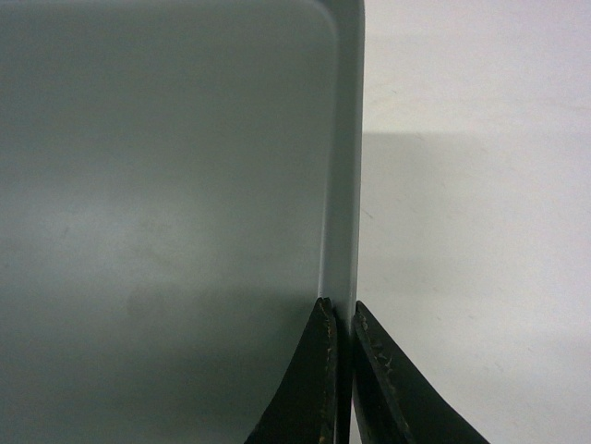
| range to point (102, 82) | 13 centimetres |
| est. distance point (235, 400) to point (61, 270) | 7 centimetres |
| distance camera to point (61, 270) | 11 centimetres |
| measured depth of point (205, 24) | 14 centimetres |
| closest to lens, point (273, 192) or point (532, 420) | point (273, 192) |
